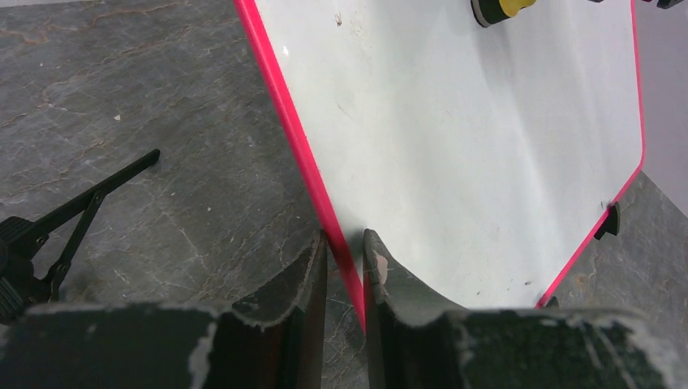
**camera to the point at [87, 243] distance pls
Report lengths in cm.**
roughly 20.8 cm

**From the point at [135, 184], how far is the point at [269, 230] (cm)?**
roughly 9.4 cm

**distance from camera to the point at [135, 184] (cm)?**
roughly 23.4 cm

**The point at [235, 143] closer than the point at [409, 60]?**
no

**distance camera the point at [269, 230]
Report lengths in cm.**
roughly 25.1 cm

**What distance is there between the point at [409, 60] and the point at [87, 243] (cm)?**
roughly 21.1 cm

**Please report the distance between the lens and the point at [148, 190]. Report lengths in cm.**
roughly 23.4 cm

